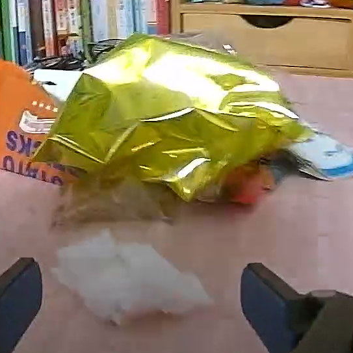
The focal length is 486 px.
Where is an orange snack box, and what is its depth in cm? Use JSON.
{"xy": [5, 122], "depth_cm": 34.1}
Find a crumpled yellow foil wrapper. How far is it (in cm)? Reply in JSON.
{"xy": [171, 122], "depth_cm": 27.0}
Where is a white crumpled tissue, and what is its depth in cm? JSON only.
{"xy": [131, 278], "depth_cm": 23.0}
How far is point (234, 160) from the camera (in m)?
0.262
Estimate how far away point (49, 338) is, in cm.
19.1
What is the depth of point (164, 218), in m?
0.279
